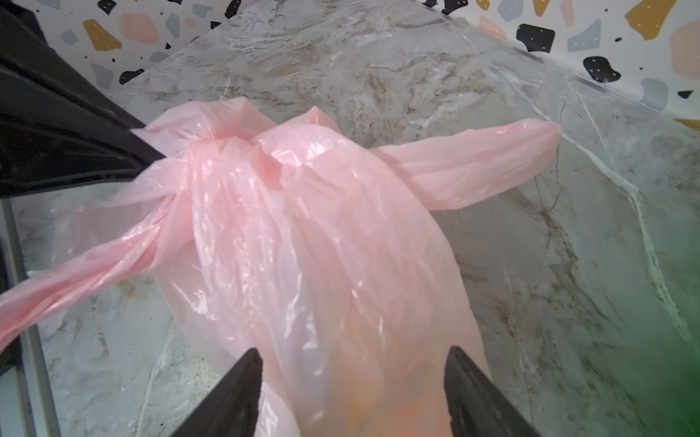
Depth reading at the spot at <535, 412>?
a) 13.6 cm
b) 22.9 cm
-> b)
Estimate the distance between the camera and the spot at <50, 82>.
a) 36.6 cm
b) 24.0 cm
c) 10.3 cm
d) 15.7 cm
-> c)
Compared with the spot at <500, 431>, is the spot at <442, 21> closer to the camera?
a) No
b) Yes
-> a)
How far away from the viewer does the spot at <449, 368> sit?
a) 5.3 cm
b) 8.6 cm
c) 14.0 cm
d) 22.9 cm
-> b)
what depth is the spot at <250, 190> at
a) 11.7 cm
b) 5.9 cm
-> a)
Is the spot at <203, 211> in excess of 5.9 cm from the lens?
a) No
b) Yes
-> b)
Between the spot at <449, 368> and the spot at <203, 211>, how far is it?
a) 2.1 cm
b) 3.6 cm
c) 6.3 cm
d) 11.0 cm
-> d)
